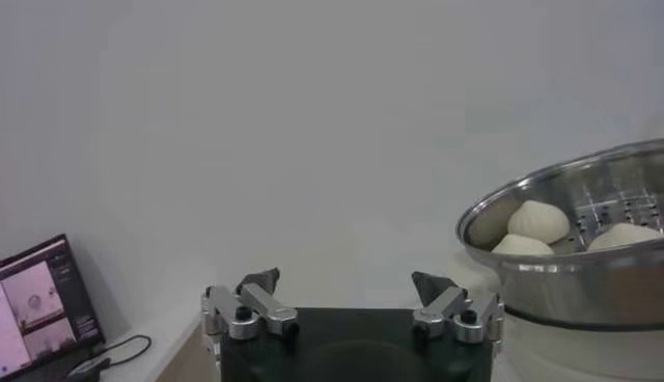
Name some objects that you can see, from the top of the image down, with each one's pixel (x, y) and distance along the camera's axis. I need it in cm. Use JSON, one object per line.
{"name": "white steamed bun", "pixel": [544, 222], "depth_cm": 47.3}
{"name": "white steamed bun", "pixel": [620, 234], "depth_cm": 32.8}
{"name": "white steamed bun", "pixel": [510, 244], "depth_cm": 41.3}
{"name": "metal steamer pot", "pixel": [618, 289], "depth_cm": 27.7}
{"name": "black laptop", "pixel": [49, 323], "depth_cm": 72.8}

